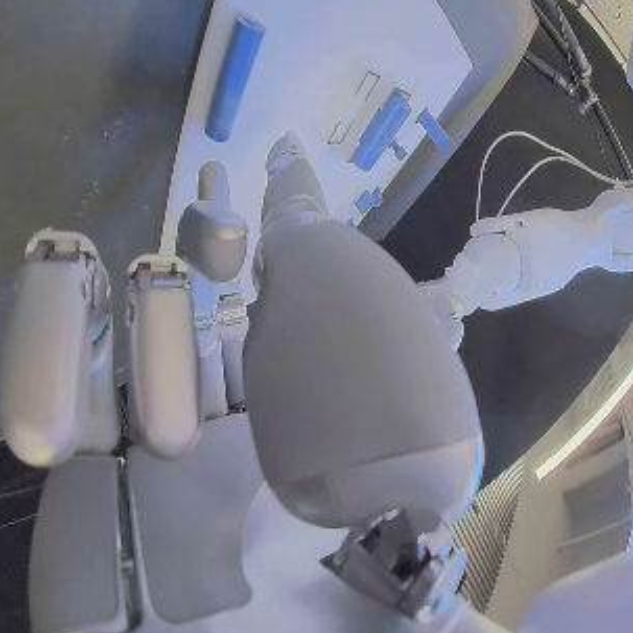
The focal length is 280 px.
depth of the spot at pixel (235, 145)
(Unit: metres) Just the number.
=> 0.148
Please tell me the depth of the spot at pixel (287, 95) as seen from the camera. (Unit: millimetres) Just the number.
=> 143
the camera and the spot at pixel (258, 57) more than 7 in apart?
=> no
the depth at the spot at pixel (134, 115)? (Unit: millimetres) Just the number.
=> 93
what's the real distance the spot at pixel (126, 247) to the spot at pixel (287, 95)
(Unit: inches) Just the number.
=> 5.1
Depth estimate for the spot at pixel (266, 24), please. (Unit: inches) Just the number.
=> 3.8
